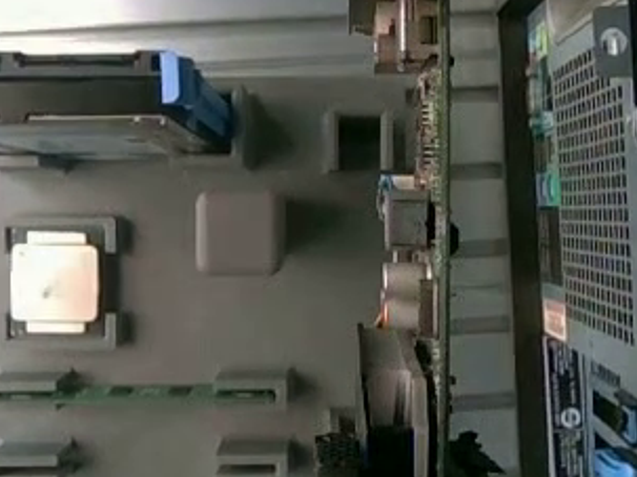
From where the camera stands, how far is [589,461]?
40.3 cm

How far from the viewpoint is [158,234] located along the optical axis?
0.423 meters

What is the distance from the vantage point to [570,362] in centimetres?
41.0

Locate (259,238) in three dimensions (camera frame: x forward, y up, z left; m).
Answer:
(0.283, 0.000, 0.019)

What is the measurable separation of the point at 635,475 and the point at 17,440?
299mm

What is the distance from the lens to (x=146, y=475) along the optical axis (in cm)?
42.5

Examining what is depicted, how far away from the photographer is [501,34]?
1.331 ft

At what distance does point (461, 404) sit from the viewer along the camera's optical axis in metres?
0.428

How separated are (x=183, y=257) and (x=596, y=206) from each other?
0.675 feet

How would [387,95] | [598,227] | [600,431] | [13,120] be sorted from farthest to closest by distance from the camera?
[387,95] > [600,431] > [598,227] > [13,120]

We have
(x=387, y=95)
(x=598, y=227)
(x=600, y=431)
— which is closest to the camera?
(x=598, y=227)

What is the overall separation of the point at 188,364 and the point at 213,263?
155mm

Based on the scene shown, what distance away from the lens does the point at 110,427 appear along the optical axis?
426 mm

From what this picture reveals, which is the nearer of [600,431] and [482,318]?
[600,431]

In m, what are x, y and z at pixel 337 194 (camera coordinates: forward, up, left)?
(0.423, 0.023, -0.010)

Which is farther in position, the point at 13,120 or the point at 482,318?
the point at 482,318

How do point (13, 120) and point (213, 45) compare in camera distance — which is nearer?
point (13, 120)

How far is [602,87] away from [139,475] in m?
0.291

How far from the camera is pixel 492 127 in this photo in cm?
42.4

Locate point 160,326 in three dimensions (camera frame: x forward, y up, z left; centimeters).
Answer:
(42.4, -4.4, 7.9)

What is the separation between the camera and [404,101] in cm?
41.9

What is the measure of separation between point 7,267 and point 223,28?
163mm

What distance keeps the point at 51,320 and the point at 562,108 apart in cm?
26.1
